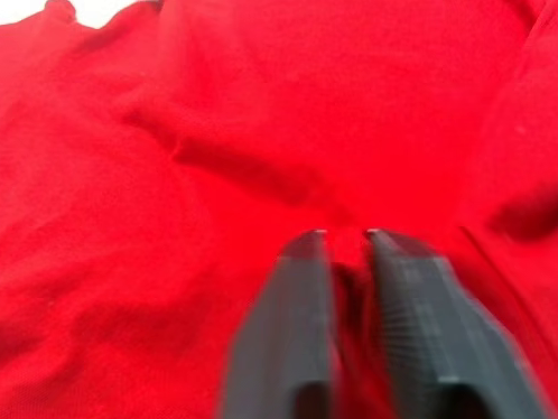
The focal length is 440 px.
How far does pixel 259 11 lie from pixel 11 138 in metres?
0.10

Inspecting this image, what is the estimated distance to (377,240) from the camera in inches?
3.33

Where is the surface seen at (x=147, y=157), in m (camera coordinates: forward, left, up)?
(0.146, 0.043, 0.017)

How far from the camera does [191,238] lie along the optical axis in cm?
12.2

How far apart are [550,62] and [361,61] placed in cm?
5.5

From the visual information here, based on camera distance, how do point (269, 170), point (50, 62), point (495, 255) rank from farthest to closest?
point (50, 62), point (269, 170), point (495, 255)

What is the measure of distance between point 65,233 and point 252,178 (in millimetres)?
58

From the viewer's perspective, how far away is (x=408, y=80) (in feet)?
0.44

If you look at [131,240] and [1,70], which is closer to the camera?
[131,240]

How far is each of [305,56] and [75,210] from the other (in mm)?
90

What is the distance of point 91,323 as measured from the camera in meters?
0.11

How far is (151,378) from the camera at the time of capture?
0.338 feet

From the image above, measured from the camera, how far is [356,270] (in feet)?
0.30

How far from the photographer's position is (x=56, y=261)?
0.13 meters

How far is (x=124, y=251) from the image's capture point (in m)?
0.12

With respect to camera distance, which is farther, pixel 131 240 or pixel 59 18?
pixel 59 18

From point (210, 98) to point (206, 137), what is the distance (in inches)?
0.81

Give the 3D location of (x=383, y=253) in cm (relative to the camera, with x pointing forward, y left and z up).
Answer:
(8.1, -1.9, -0.8)

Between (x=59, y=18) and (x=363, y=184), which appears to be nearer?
(x=363, y=184)

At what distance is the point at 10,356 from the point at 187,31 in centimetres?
12.7

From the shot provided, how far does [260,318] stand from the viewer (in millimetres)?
69

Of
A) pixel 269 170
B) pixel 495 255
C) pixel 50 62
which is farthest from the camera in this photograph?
pixel 50 62

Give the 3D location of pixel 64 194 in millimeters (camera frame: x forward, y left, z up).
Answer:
(145, 69, 5)
